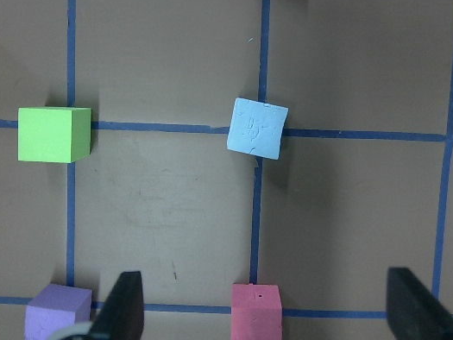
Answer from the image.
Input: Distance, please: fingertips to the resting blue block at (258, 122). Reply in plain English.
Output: The distance separating the resting blue block at (258, 122) from the fingertips is 30.3 cm.
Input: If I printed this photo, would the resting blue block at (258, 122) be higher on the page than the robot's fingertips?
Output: Yes.
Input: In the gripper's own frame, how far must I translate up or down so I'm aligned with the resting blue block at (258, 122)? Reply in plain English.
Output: For the arm to point straight at the resting blue block at (258, 122), its up/down shift in the gripper's own frame is 4.0 cm up.
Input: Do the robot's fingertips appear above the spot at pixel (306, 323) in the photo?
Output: Yes.
